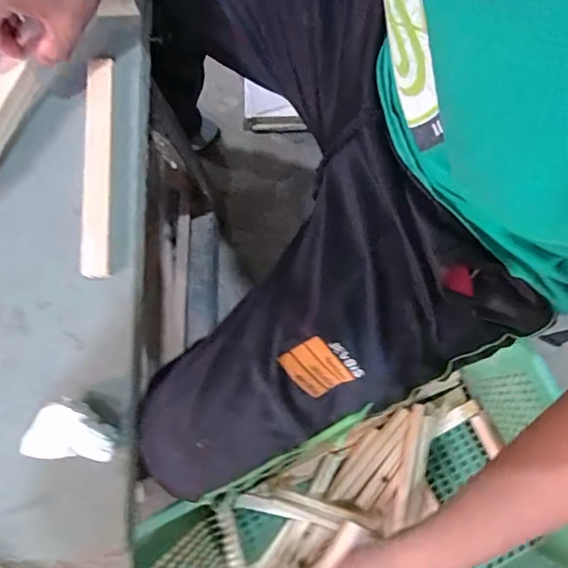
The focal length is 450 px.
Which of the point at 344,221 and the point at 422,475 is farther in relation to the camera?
the point at 422,475

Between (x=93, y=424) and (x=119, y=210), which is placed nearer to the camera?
(x=93, y=424)

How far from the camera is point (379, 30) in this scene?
427 mm

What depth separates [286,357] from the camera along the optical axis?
1.255ft

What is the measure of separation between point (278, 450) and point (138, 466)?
0.457 feet

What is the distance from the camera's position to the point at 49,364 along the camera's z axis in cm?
45.7

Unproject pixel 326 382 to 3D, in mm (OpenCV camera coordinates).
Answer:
(38, 86, 381)

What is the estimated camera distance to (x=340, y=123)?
46.6 centimetres

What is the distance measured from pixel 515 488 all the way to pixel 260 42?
49.2cm

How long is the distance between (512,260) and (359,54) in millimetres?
240

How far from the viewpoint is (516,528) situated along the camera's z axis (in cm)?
27.5

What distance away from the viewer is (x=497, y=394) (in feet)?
2.340

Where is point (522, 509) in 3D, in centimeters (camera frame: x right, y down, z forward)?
(16.3, 15.4, 27.6)

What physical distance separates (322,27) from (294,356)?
325 mm

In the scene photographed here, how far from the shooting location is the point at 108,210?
47.9 cm

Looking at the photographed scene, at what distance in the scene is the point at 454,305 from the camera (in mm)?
368

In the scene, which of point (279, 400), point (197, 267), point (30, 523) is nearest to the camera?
point (279, 400)

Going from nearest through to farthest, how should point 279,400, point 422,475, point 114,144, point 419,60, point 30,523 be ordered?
point 419,60 → point 279,400 → point 30,523 → point 114,144 → point 422,475

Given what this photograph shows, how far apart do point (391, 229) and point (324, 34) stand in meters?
0.216

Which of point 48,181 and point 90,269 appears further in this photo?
point 48,181

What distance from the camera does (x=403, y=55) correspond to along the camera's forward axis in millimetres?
333

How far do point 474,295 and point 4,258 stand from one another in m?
0.466

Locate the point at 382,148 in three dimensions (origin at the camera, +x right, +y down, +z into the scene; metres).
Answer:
(0.091, -0.120, 0.416)
